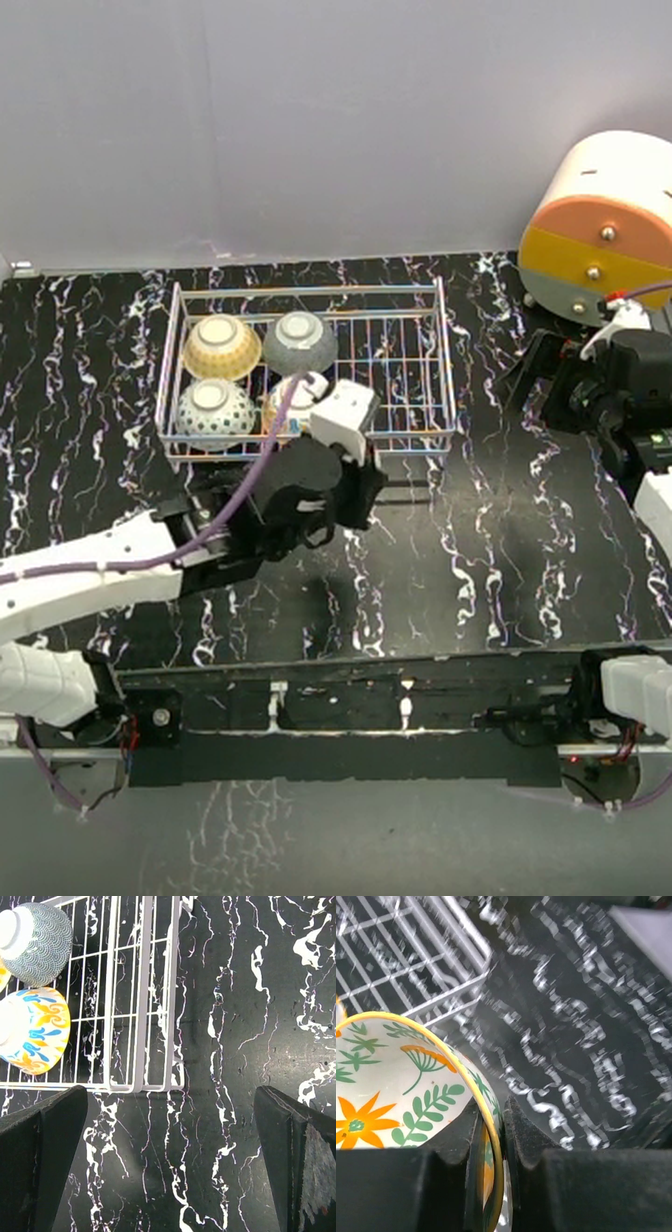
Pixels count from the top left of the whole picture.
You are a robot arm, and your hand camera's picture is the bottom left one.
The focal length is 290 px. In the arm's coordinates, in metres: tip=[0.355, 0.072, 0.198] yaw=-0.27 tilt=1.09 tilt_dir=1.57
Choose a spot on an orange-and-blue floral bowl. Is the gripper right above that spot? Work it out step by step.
Orange-and-blue floral bowl: pixel (31, 1029)
Where the gripper would land: (252, 1095)
Offset right in the image ≈ -0.237 m
Offset up in the image ≈ 0.078 m
Image right, in the arm's axes = (cos(yaw), sin(yaw)) = (cos(-0.27), sin(-0.27)) = (0.964, -0.267)
Image up, in the arm's axes = (-sin(yaw), cos(yaw)) = (0.267, 0.964)
Move = offset right · image right + offset up · image up = -0.237 · (0.964, -0.267) + 0.078 · (0.267, 0.964) = (-0.208, 0.138) m
Goal = tip + move = (0.355, 0.072) + (-0.208, 0.138) = (0.147, 0.210) m
Length of the move = √((-0.208)² + 0.138²) = 0.250 m
Lined up (within 0.02 m)? 0.250 ≥ 0.02, so no
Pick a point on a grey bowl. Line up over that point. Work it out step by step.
Grey bowl: pixel (42, 941)
Where the gripper would land: (252, 1095)
Offset right in the image ≈ -0.234 m
Offset up in the image ≈ 0.190 m
Image right, in the arm's axes = (cos(yaw), sin(yaw)) = (cos(-0.27), sin(-0.27)) = (0.964, -0.267)
Image up, in the arm's axes = (-sin(yaw), cos(yaw)) = (0.267, 0.964)
Move = offset right · image right + offset up · image up = -0.234 · (0.964, -0.267) + 0.190 · (0.267, 0.964) = (-0.175, 0.246) m
Goal = tip + move = (0.355, 0.072) + (-0.175, 0.246) = (0.180, 0.318) m
Length of the move = √((-0.175)² + 0.246²) = 0.302 m
Already lined up (within 0.02 m)? 0.302 ≥ 0.02, so no
